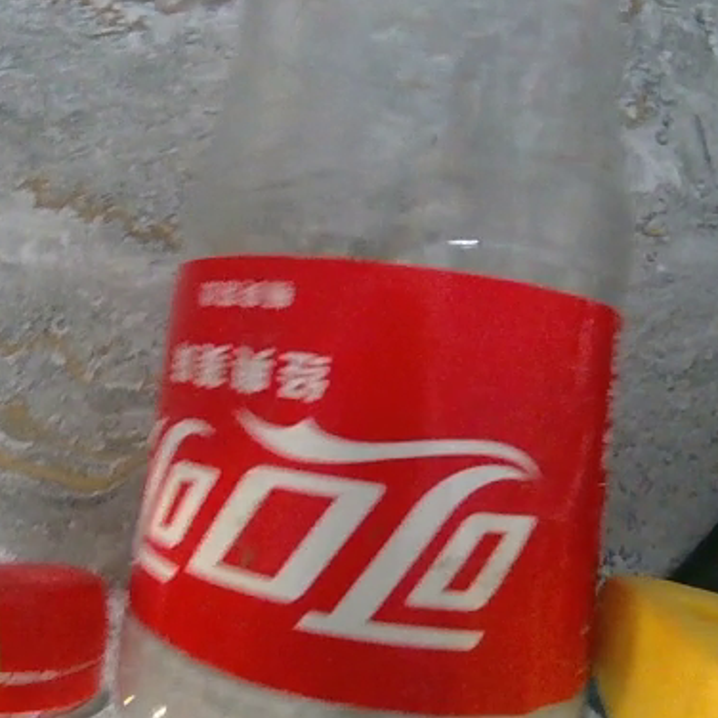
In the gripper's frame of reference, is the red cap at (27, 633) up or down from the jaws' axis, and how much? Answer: 13 millimeters down.
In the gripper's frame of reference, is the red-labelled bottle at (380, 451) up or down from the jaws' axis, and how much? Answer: 24 millimeters up.
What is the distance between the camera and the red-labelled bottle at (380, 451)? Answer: 84 millimeters.
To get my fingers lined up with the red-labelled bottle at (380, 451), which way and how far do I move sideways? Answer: 9 millimeters right.
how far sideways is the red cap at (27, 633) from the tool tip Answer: 38 millimeters left.
